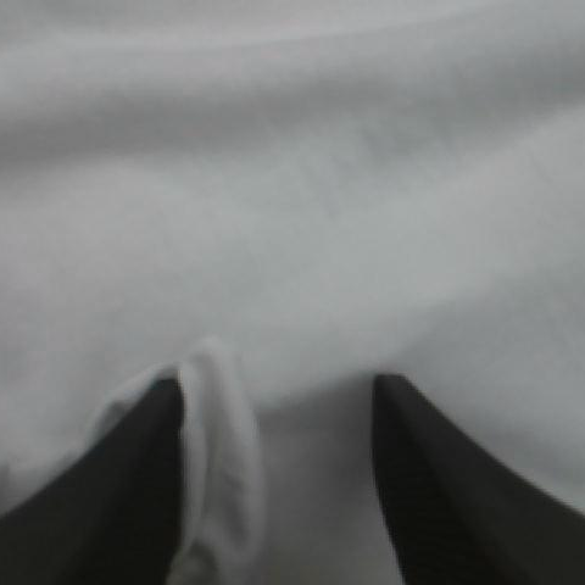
**Question:** Report the distance the T-shirt at [317, 183] lies ahead of the fingertips along the gripper's heading. Answer in cm.
**Answer:** 3.1 cm.

**Question:** Relative to the claw's center line in the wrist camera, how far up or down is the T-shirt at [317, 183] (cm)?
**Answer:** Up by 4.1 cm.

**Question:** L/R offset to the T-shirt at [317, 183] from the tips (cm)?
**Answer:** Right by 0.8 cm.

